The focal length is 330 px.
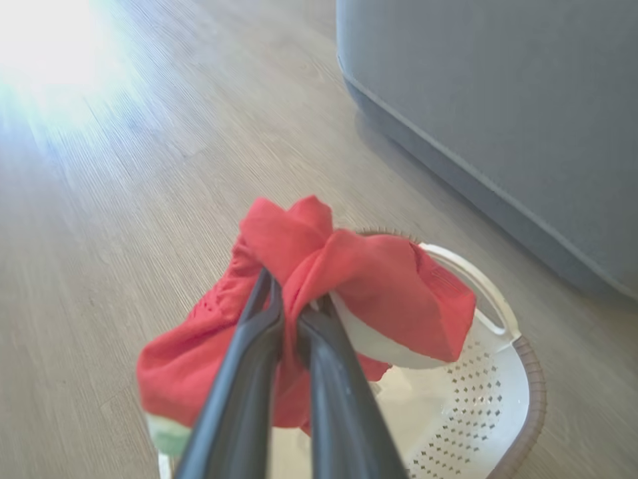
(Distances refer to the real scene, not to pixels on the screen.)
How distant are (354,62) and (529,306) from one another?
0.423 m

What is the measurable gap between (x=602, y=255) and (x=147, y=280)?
57.4 cm

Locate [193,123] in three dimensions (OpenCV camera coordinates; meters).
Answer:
(-0.260, -0.240, 0.655)

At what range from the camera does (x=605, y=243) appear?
32.5 centimetres

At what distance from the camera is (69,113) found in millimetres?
691

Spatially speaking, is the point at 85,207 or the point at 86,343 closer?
the point at 86,343

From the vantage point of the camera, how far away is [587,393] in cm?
40.7

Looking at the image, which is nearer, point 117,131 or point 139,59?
point 117,131

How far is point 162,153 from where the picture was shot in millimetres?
618

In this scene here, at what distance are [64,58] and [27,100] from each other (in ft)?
0.544

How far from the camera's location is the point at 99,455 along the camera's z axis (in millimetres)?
389

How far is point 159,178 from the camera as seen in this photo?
0.589m

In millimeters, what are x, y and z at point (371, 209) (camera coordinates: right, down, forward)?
(85, -49, 542)

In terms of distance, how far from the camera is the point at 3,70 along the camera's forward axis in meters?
0.789

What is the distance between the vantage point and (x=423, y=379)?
1.337 feet

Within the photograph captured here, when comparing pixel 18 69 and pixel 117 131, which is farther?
pixel 18 69

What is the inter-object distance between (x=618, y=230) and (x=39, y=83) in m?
1.145

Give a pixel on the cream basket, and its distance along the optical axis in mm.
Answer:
(476, 400), 340 mm
